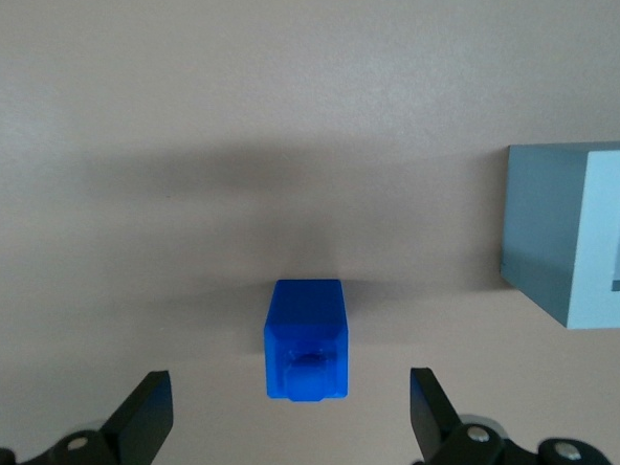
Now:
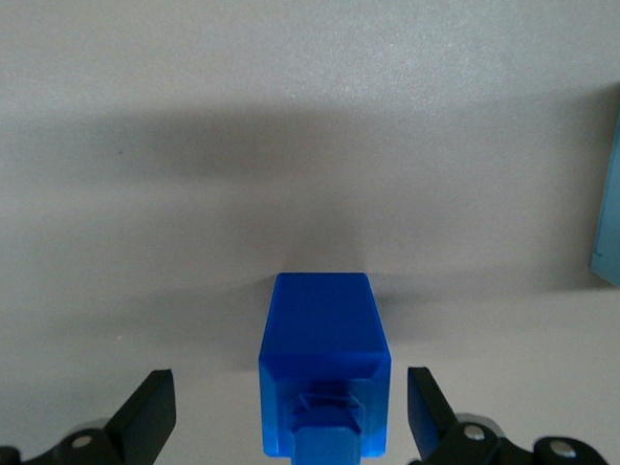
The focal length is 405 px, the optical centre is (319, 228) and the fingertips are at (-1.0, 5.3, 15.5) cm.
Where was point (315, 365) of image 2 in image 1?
[301, 331]
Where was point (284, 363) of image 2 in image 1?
[282, 329]
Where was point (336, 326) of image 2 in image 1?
[315, 309]
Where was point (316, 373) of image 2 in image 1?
[302, 336]
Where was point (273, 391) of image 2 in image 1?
[273, 347]
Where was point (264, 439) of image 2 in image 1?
[268, 384]
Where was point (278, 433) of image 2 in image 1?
[276, 378]
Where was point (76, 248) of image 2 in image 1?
[133, 255]
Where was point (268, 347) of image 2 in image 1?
[271, 320]
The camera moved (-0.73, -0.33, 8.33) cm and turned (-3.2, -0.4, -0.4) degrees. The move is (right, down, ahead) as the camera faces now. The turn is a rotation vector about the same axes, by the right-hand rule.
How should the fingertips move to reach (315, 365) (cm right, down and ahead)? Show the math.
Same point in image 1: (301, 331)
Lens distortion: small
With the camera's turn undone = (301, 331) rotated by (3.2, 0.4, 0.4) degrees = (303, 307)
Disparity in y = 307 − 365 = -58 px
Pixels from centre = 307 − 228 = 79 px
Depth = (focal length × move down − pixels from centre × move ahead) / disparity = (405 × (-0.33) − 79 × 8.33) / (-58) = (-133.65 − 658.07) / (-58) = -791.72 / (-58) = 13.7 cm
Right of the camera = (x − centre x) × depth / focal length = (315 − 319) × 13.7 / 405 = -0.1 cm
Down from the camera = (y − centre y) × depth / focal length = (365 − 228) × 13.7 / 405 = 4.6 cm
Offset = (right, down, depth) − fingertips = (-0.1, 4.6, 13.7) − (-1.0, 5.3, 15.5) = (0.9, -0.7, -1.8) cm
Is that point where the fingertips would close? yes
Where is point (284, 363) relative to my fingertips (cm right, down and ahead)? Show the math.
Same point in image 1: (282, 329)
Lens distortion: small
With the camera's turn undone = (282, 329) rotated by (3.2, 0.4, 0.4) degrees = (285, 305)
Disparity in y = 305 − 363 = -58 px
Pixels from centre = 305 − 228 = 77 px
Depth = (focal length × move down − pixels from centre × move ahead) / disparity = (405 × (-0.33) − 77 × 8.33) / (-58) = (-133.65 − 641.41) / (-58) = -775.06 / (-58) = 13.4 cm
Right of the camera = (x − centre x) × depth / focal length = (284 − 319) × 13.4 / 405 = -1.2 cm
Down from the camera = (y − centre y) × depth / focal length = (363 − 228) × 13.4 / 405 = 4.5 cm
Offset = (right, down, depth) − fingertips = (-1.2, 4.5, 13.4) − (-1.0, 5.3, 15.5) = (-0.2, -0.8, -2.1) cm
Is that point where the fingertips would close? maybe
